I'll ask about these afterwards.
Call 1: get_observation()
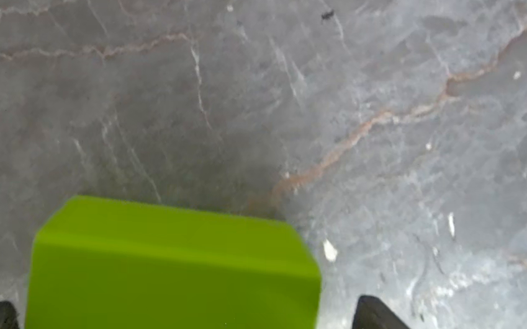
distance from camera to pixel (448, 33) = 11.6cm
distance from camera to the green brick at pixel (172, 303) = 8.3cm
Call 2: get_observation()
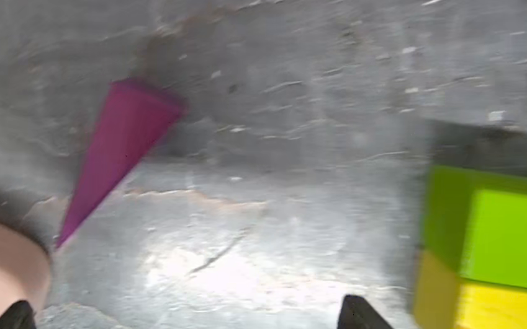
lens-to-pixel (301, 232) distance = 17.7cm
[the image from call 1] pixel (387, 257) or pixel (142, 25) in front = Pixel (142, 25)
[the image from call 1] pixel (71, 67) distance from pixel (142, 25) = 2.2cm
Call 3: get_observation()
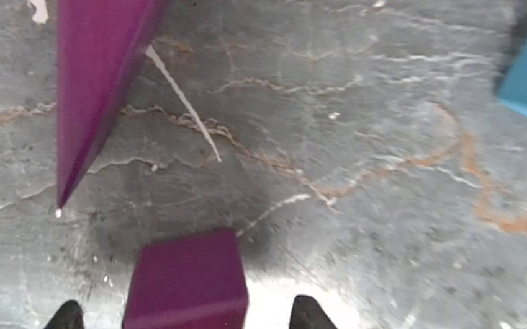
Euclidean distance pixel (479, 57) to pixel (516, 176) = 3.1cm
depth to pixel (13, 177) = 9.9cm
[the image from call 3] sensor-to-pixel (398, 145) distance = 11.3cm
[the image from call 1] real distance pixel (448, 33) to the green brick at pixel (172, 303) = 9.3cm
